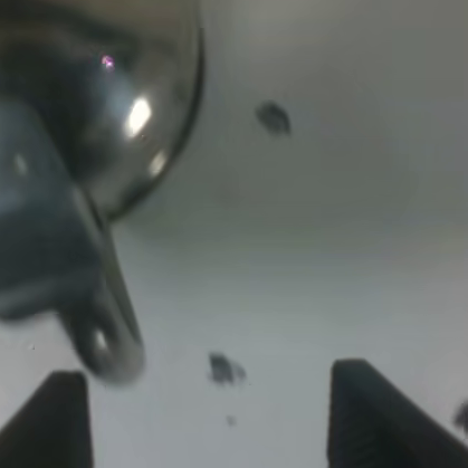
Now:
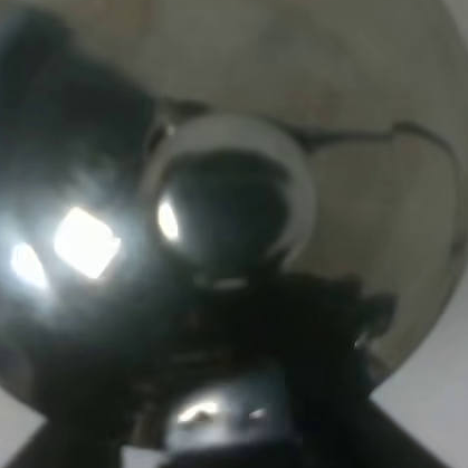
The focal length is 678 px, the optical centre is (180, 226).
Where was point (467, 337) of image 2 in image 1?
[383, 133]
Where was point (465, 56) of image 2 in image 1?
out of view
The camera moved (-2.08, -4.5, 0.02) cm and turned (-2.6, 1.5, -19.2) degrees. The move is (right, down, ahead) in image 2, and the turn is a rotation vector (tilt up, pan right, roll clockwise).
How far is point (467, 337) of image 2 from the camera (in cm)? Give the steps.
In image 1: (383, 133)
Lens distortion: small
With the camera's turn undone = (383, 133) rotated by (2.6, -1.5, 19.2) degrees = (389, 172)
Shift in y = 172 − 337 = -165 px
Pixels from centre = 172 − 226 = -54 px
Depth = (focal length × move down − pixels from centre × move ahead) ÷ shift = (678 × (-4.5) − (-54) × 0.02) ÷ (-165) = (-3051 − (-1.08)) ÷ (-165) = -3049.92 ÷ (-165) = 18.5 cm
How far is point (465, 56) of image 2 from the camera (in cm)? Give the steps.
In image 1: out of view, so can't triangulate
Depth ≈ 17.3 cm
